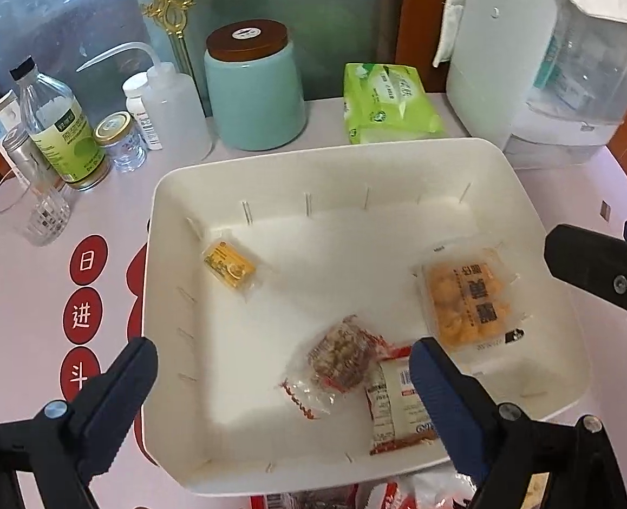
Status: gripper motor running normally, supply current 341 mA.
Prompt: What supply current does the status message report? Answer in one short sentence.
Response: The reported supply current is 341 mA.

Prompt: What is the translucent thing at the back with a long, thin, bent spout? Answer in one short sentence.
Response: It is a plastic squeeze bottle.

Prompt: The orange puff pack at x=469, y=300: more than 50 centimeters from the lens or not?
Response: no

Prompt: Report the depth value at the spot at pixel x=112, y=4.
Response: 25.9 centimeters

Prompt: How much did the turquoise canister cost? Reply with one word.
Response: Unknown

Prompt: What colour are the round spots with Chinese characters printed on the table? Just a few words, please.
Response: Red, with white characters.

